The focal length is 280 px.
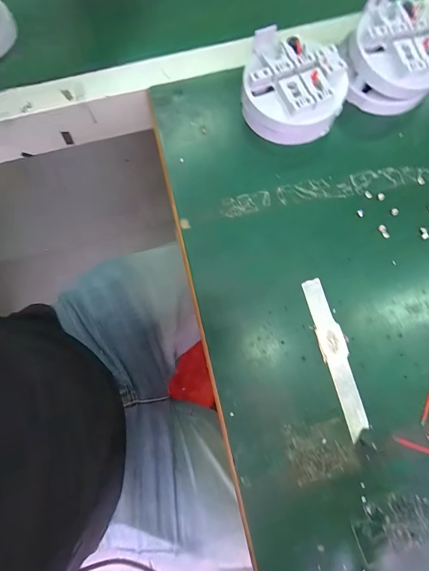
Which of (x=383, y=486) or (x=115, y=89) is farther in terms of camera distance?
(x=115, y=89)

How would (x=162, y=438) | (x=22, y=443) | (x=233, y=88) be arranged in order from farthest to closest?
(x=162, y=438), (x=233, y=88), (x=22, y=443)

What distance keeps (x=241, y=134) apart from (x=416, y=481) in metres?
0.458

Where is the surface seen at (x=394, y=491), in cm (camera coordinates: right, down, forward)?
(15.0, 17.1, 23.0)

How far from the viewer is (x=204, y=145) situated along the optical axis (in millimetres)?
430

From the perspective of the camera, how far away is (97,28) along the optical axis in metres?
0.457

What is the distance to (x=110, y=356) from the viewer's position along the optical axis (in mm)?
381

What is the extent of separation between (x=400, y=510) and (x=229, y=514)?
215 mm

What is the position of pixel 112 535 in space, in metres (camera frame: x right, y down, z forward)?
(-0.127, 0.311, 0.343)

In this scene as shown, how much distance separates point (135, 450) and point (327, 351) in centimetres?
28.4

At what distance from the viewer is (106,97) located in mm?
317

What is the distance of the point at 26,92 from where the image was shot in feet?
1.078

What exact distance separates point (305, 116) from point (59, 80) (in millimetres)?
287

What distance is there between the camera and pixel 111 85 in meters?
0.317

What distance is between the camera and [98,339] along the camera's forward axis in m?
0.388

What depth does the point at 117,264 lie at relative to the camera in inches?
16.16

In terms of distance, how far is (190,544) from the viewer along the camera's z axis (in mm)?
354

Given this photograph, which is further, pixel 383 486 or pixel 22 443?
pixel 22 443

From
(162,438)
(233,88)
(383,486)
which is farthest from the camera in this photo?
(162,438)

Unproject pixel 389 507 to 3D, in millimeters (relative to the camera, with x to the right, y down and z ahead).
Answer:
(143, 182, 226)

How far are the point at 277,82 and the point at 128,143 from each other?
1.125 ft

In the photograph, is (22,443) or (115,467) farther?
(115,467)

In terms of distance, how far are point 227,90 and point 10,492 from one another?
0.491 metres
